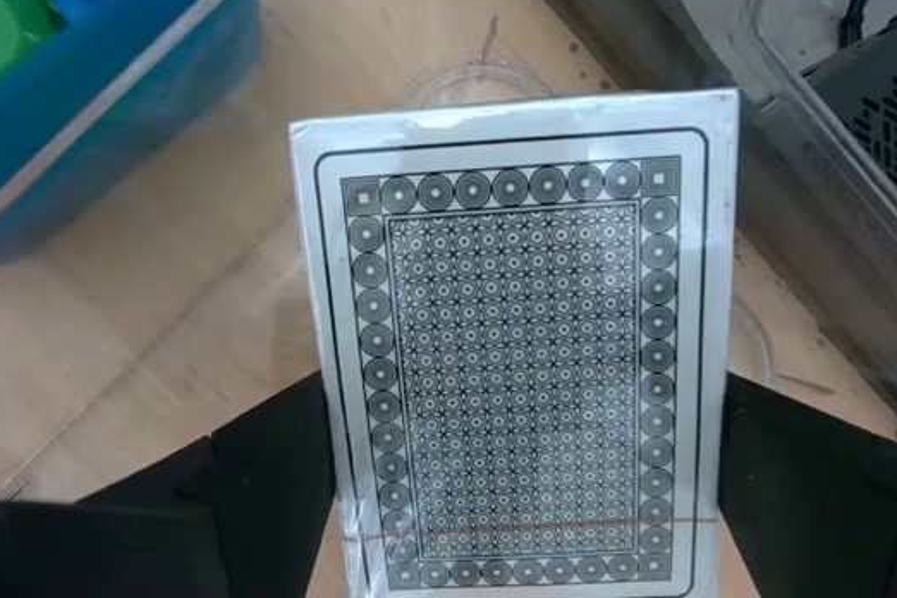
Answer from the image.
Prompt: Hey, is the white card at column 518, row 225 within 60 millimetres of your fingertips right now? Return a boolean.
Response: True

